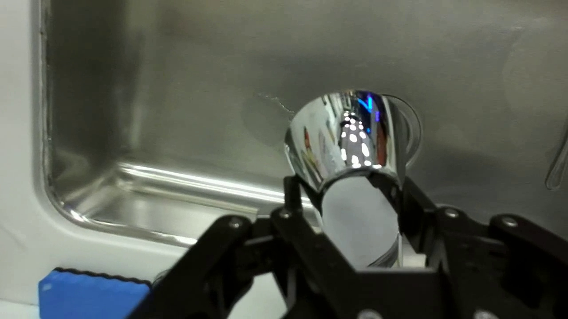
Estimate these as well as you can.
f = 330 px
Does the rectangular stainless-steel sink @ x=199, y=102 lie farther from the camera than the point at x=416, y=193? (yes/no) Yes.
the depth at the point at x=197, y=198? It's roughly 43.5 cm from the lens.
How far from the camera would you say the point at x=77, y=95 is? Around 35.6 cm.
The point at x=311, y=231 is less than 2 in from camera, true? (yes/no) No.
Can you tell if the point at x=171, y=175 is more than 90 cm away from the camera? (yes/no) No.
